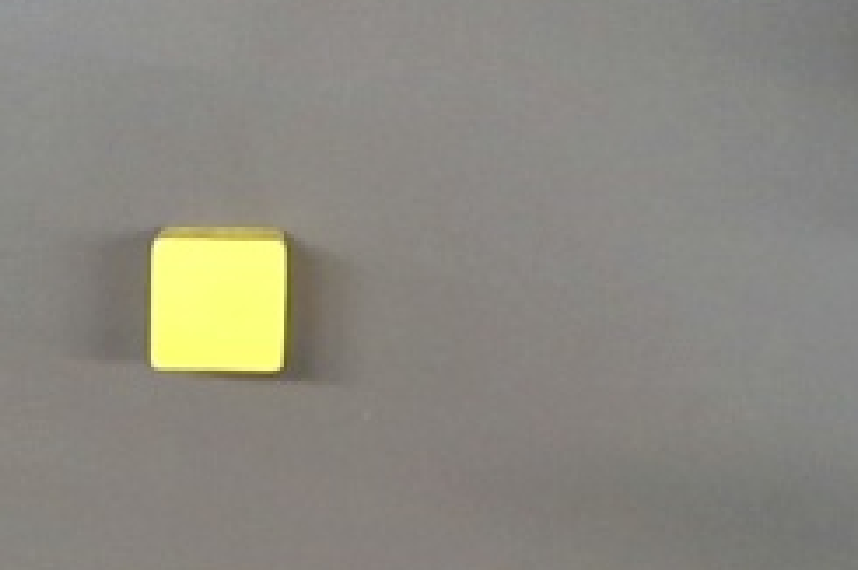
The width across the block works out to 5.2 cm.
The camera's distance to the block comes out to 49.7 cm.
